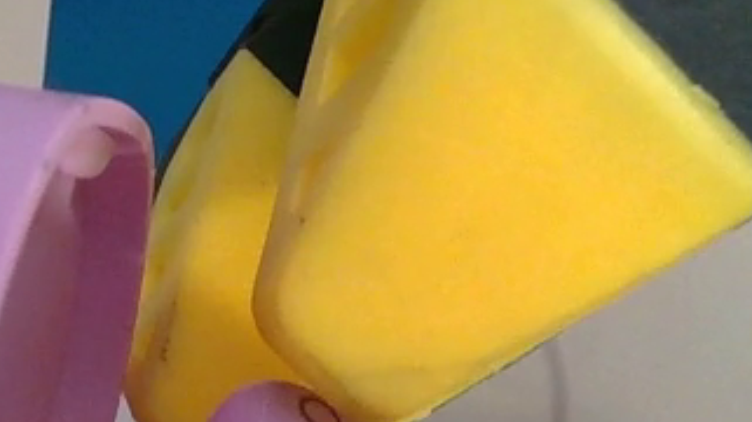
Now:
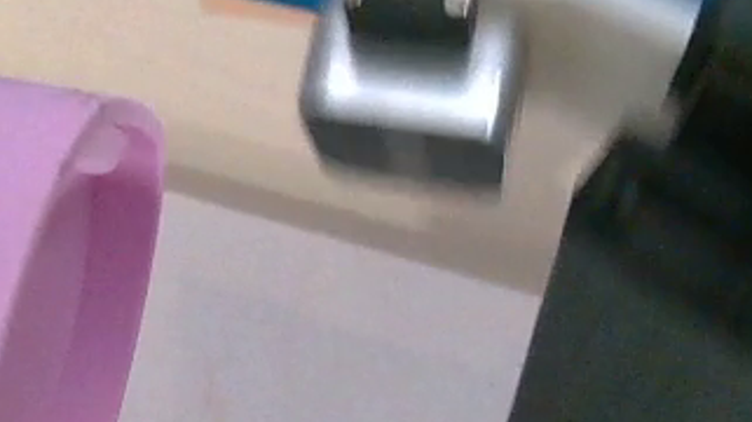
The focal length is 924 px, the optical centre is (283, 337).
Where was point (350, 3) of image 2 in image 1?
moved
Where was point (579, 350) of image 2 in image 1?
moved
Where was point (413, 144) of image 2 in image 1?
moved
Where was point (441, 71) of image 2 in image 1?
hidden
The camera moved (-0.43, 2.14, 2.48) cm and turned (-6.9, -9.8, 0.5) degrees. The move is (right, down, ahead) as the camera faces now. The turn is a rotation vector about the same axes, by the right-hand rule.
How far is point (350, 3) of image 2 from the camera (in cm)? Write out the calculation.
In image 1: it moved, so can't triangulate
Depth ~ 16.4 cm
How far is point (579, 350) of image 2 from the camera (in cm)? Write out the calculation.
In image 1: it moved, so can't triangulate
Depth ~ 13.4 cm
